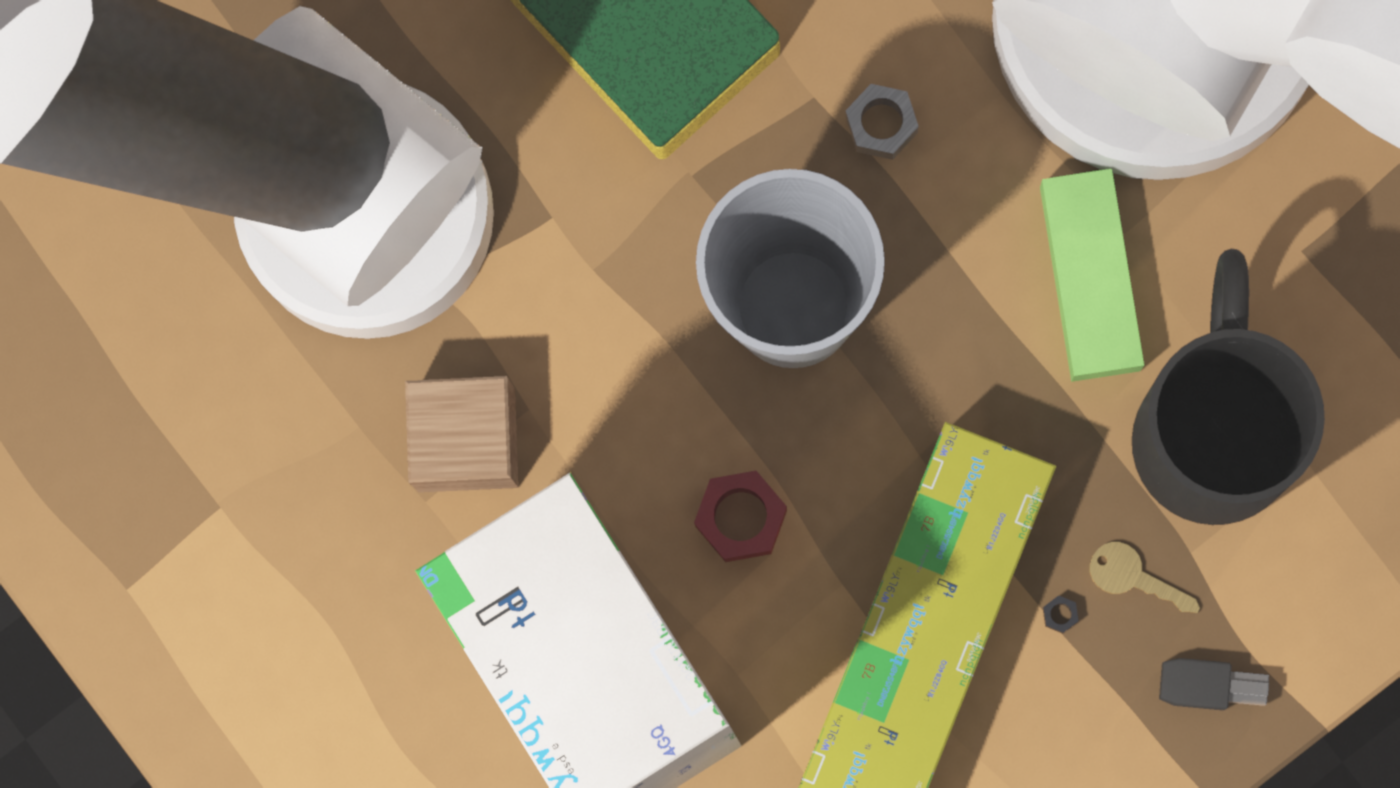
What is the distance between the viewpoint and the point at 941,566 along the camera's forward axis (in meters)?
1.511

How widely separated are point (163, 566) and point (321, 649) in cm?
7.2

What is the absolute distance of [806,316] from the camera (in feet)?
5.117

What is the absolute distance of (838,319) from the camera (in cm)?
155.9

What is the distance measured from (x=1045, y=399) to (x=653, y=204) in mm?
175

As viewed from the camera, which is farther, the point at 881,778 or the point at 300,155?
the point at 881,778

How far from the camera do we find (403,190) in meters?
1.410

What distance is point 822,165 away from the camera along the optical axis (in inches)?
61.86

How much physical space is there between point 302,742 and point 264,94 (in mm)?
394

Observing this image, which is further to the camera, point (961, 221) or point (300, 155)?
point (961, 221)

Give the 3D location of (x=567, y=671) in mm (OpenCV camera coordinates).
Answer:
(-46, 96, 1364)

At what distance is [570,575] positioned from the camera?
53.88 inches

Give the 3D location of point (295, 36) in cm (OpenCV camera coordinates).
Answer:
(-14.7, -13.0, 142.7)

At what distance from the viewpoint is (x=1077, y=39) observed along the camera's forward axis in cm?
143.1

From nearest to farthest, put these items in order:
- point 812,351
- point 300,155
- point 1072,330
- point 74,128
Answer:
point 74,128 → point 300,155 → point 812,351 → point 1072,330

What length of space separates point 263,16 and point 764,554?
0.298 m

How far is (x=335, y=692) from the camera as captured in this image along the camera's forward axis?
1.551 m

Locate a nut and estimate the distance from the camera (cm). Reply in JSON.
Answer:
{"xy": [881, 98], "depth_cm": 156.2}
